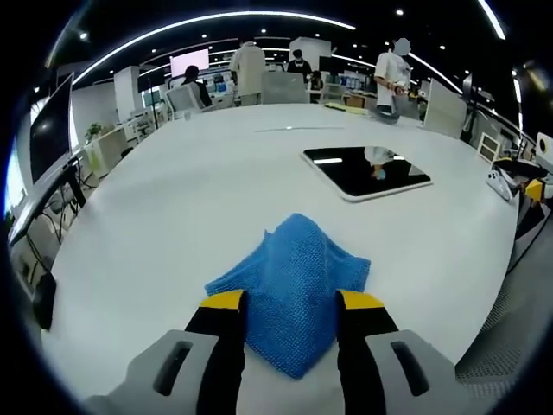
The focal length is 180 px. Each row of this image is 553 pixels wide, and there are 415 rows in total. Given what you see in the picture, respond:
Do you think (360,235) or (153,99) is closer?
(360,235)

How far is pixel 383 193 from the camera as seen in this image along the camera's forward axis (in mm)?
232

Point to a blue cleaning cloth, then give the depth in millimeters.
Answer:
[294, 277], 115 millimeters

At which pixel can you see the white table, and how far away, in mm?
(173, 199), 224 mm

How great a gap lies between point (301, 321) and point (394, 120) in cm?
92.7

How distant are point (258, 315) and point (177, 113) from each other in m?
2.32

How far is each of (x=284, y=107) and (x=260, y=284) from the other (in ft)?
3.01

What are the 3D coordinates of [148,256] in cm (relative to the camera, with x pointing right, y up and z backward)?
(-14.6, -4.7, -14.8)

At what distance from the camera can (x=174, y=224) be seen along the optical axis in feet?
0.61

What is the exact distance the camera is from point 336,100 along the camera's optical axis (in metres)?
2.66

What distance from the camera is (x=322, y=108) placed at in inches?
33.98

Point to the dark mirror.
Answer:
(367, 171)

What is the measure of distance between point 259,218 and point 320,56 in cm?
419.3

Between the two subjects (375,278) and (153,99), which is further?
(153,99)

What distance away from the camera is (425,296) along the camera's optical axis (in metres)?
0.12

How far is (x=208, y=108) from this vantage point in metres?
1.70

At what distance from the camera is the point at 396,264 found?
148 millimetres

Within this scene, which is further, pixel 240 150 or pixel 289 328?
pixel 240 150

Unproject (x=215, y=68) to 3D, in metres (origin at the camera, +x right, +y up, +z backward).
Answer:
(-2.438, 4.915, -4.489)

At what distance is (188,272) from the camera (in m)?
0.14
